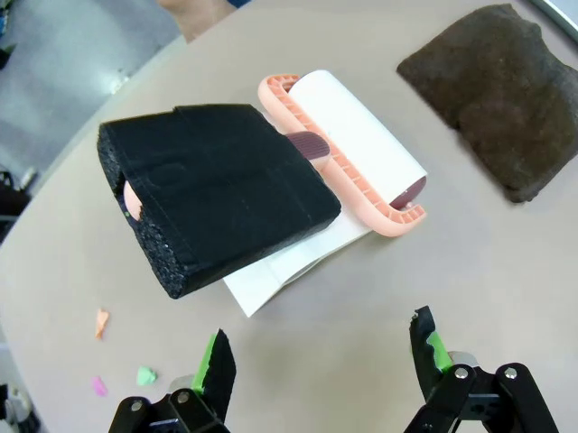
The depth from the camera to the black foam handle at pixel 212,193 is 5 inches.
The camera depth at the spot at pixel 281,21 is 11 inches.
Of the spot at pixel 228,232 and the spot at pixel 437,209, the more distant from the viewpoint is the spot at pixel 437,209.
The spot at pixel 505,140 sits 8 inches from the camera.
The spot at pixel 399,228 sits 7 inches from the camera.
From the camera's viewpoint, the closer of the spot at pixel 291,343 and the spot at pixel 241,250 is the spot at pixel 241,250.
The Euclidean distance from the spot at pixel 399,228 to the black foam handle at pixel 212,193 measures 4 inches.
